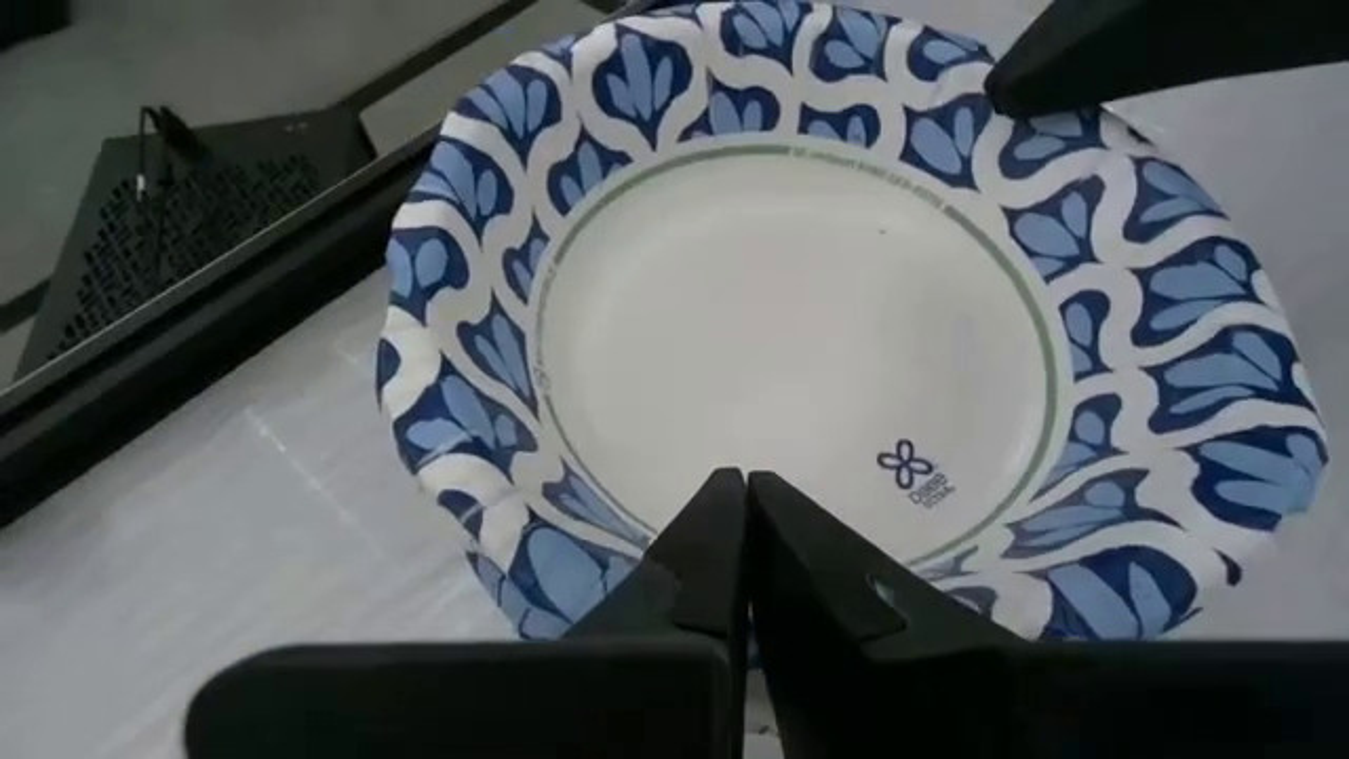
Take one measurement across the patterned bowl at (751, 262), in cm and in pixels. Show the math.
Actual size ≈ 17.4 cm
Edge pixels: (389, 318), (1284, 322)
Apparent size = √((1284 - 389)² + (322 - 318)²) = 895 px
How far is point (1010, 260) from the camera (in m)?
0.188
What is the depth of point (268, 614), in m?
0.156
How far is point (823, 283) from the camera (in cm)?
19.0
